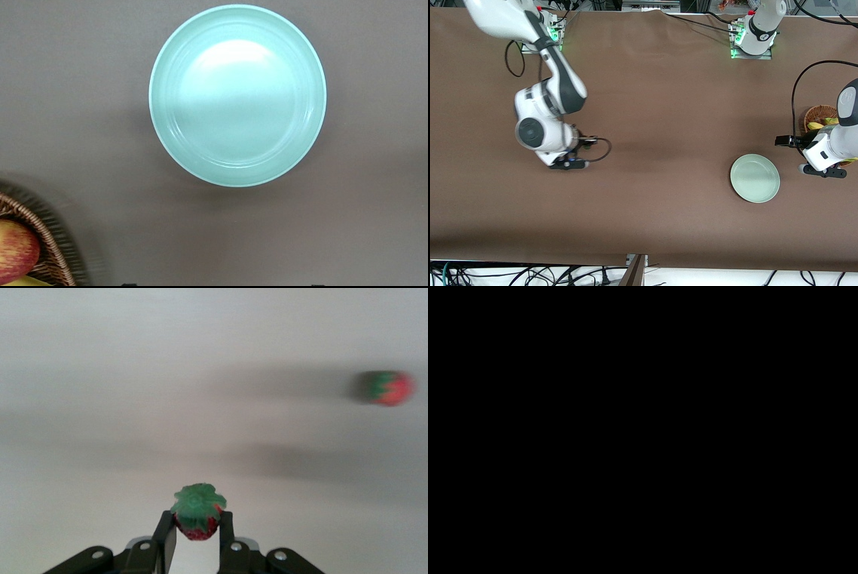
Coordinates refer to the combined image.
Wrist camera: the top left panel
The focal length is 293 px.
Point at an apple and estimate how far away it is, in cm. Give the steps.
Location: (17, 252)
Edge pixels: (19, 223), (19, 277)
Span in pixels = 277 - 223 = 54 px
Actual span ≈ 6.1 cm
Depth = focal length · actual span / span in pixels = 293 · 6.1 / 54 = 33.1 cm
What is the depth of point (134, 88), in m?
0.332
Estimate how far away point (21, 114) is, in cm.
32.9
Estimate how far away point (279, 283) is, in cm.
45.2
